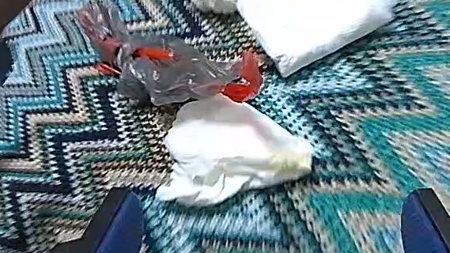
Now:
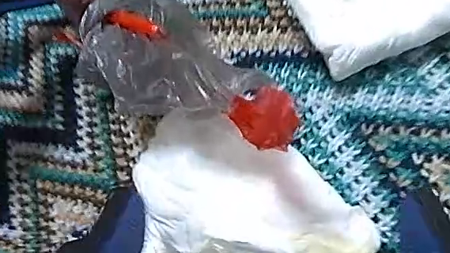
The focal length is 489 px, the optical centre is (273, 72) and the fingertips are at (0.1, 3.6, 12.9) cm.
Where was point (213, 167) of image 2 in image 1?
[215, 125]
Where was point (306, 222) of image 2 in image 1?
[271, 147]
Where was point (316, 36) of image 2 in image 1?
[271, 53]
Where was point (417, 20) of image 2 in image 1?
[329, 37]
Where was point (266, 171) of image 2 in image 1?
[247, 123]
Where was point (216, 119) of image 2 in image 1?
[216, 100]
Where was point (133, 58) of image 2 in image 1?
[161, 70]
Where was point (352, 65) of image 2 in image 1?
[292, 66]
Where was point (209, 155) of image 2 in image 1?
[213, 119]
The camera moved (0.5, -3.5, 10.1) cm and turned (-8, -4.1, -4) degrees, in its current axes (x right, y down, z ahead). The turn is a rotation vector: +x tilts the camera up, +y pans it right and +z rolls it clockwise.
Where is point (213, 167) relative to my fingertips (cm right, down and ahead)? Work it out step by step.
Same point in image 1: (215, 125)
Lens distortion: small
With the camera's turn undone = (215, 125) rotated by (8, 4.1, 4) degrees = (249, 54)
Shift in y = 54 - 167 = -113 px
Pixels from centre = 54 - 72 = -18 px
Depth = (focal length * move down - pixels from centre * move ahead) / shift = (489 * (-3.5) - (-18) * 10.1) / (-113) = (-1711.5 - (-181.8)) / (-113) = -1529.7 / (-113) = 13.5 cm
Right of the camera = (x - centre x) * depth / focal length = (213 - 273) * 13.5 / 489 = -1.7 cm
Down from the camera = (y - centre y) * depth / focal length = (167 - 72) * 13.5 / 489 = 2.6 cm
From the fingertips = (right, down, depth) - fingertips = (-1.7, 2.6, 13.5) - (0.1, 3.6, 12.9) = (-1.8, -1.0, 0.6) cm
Between the fingers? maybe
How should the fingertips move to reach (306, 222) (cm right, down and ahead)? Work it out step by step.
Same point in image 1: (271, 147)
Lens distortion: small
With the camera's turn undone = (271, 147) rotated by (8, 4.1, 4) degrees = (303, 79)
Shift in y = 79 - 222 = -143 px
Pixels from centre = 79 - 72 = 7 px
Depth = (focal length * move down - pixels from centre * move ahead) / shift = (489 * (-3.5) - 7 * 10.1) / (-143) = (-1711.5 - 70.7) / (-143) = -1782.2 / (-143) = 12.5 cm
Right of the camera = (x - centre x) * depth / focal length = (306 - 273) * 12.5 / 489 = 0.8 cm
Down from the camera = (y - centre y) * depth / focal length = (222 - 72) * 12.5 / 489 = 3.8 cm
From the fingertips = (right, down, depth) - fingertips = (0.8, 3.8, 12.5) - (0.1, 3.6, 12.9) = (0.7, 0.2, -0.4) cm
Between the fingers? yes
